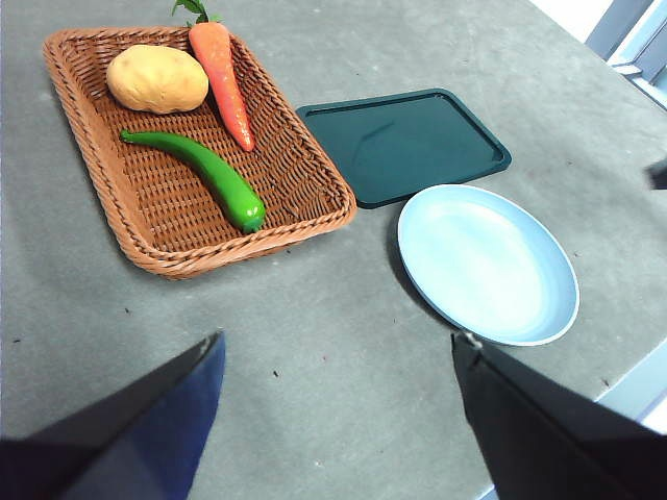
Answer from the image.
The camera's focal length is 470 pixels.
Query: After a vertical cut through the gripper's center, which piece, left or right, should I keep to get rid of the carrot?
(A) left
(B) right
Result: B
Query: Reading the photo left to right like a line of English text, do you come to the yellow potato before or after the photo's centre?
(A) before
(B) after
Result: A
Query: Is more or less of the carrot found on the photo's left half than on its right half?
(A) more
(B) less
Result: A
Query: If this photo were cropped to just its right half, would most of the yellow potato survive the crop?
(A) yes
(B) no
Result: B
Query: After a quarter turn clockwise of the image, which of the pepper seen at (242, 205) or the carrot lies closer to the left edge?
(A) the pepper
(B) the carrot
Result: A
